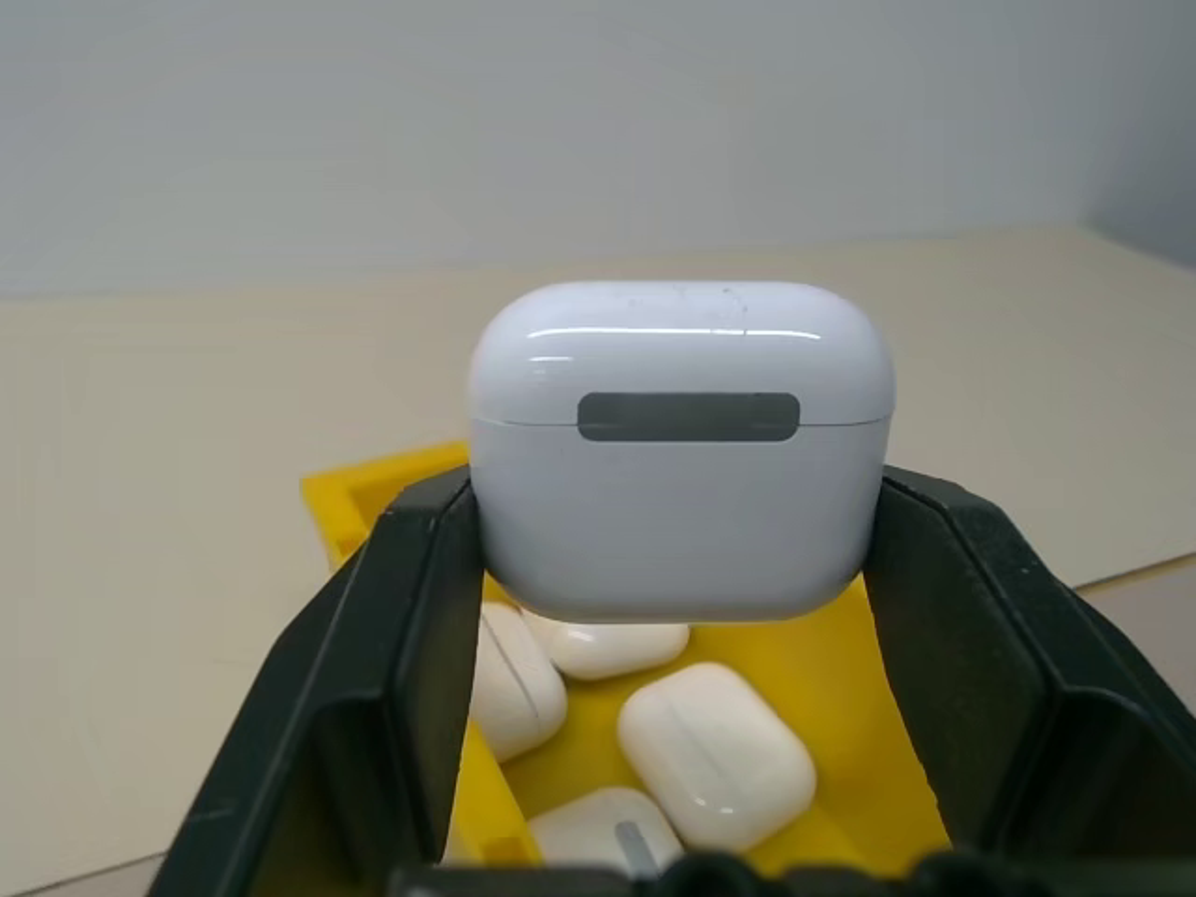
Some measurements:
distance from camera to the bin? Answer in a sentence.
The z-distance from the camera to the bin is 0.068 meters.

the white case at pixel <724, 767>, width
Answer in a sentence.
The real width of the white case at pixel <724, 767> is roughly 0.042 meters.

